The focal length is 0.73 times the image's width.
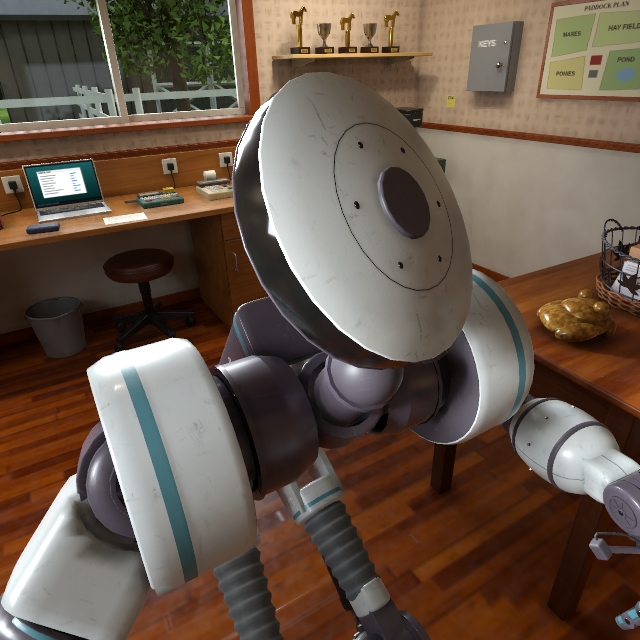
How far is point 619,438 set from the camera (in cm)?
102.7

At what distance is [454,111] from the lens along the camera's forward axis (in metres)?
3.304

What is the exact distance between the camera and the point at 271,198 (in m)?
0.303

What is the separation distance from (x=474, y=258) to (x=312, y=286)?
11.204ft

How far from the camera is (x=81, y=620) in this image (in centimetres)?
39.6

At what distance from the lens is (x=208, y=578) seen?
4.795 feet

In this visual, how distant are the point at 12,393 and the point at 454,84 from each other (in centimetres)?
325.3

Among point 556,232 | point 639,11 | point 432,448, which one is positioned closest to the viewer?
point 432,448

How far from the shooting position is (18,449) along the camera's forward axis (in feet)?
6.539

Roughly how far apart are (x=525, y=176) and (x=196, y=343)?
7.369ft

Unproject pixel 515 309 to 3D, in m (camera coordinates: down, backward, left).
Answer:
(-0.013, -0.574, -0.236)

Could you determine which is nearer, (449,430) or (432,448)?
(449,430)

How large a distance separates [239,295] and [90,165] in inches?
40.46

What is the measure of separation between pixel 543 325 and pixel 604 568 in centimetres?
82.1

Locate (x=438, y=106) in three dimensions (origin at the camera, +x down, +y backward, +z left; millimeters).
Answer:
(-1531, -3416, -850)

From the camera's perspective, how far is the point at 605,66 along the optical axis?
2.396 m

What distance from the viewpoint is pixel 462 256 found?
42.6cm

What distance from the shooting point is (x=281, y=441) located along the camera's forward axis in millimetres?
467

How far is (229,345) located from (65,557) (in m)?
0.297

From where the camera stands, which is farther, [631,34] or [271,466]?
[631,34]

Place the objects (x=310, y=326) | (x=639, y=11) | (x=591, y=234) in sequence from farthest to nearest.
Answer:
(x=591, y=234) → (x=639, y=11) → (x=310, y=326)

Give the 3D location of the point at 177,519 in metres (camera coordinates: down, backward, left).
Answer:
(0.159, -0.379, 0.113)

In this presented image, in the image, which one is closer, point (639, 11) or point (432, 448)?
point (432, 448)
